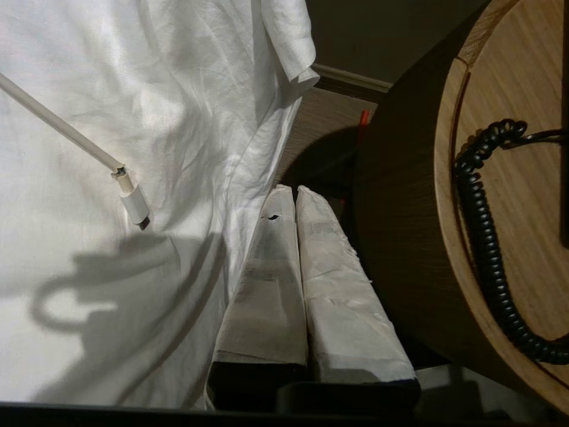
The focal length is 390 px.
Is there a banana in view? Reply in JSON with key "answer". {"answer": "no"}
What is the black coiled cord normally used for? Connecting a telephone handset
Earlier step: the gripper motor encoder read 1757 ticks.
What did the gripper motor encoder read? 1757 ticks
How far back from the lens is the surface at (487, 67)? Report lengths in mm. About 313 mm
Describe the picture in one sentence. A gripper with two pale, wrapped fingers points down between white fabric with a white cable over it and a rounded wooden table with a black coiled cord on top.
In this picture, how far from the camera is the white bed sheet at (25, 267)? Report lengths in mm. About 175 mm
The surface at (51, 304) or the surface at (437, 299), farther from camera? The surface at (437, 299)
